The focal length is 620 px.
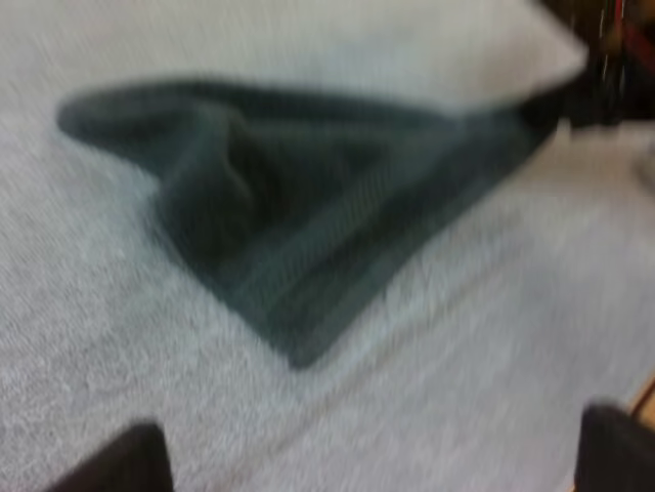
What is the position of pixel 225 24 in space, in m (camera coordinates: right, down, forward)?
(-0.082, -0.168, 0.453)

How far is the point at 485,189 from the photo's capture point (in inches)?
18.44

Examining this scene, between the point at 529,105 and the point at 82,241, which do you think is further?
the point at 529,105

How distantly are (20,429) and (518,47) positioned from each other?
1.559 feet

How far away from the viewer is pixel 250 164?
1.342 feet

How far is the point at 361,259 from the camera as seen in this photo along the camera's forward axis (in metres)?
0.410

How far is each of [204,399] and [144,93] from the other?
0.202 metres

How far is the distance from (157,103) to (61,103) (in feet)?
0.185

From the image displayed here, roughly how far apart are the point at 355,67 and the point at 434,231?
0.143 meters

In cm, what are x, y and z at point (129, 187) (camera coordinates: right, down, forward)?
(-12.7, -4.2, 37.9)

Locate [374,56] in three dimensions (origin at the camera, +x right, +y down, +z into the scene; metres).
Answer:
(0.027, -0.156, 0.487)

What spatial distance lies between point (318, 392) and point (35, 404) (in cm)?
14.9

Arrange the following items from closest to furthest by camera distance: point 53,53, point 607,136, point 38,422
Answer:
point 38,422, point 53,53, point 607,136

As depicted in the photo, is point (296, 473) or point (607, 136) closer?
point (296, 473)

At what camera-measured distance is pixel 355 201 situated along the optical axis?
0.425 m

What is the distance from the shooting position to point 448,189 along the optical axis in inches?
17.98

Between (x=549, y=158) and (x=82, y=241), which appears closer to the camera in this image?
(x=82, y=241)

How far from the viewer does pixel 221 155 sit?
1.311 ft

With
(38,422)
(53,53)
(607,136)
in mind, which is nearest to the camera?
(38,422)

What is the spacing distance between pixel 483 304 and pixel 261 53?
0.238m

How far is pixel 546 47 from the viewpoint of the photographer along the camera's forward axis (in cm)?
55.9

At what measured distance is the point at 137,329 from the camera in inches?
13.65

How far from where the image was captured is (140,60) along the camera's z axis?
1.369ft
